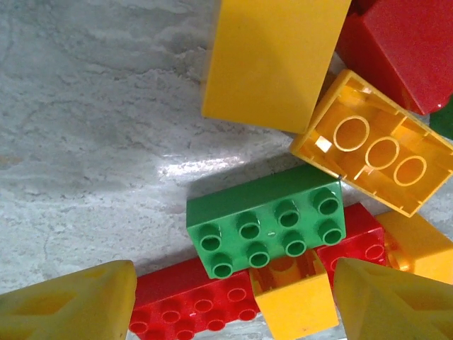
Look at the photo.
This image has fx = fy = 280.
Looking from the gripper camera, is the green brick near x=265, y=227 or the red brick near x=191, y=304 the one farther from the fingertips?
the red brick
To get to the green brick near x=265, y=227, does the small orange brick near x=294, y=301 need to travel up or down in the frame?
up
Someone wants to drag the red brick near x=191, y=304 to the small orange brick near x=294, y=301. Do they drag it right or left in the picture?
right
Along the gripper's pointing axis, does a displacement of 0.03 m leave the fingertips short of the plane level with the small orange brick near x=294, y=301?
no
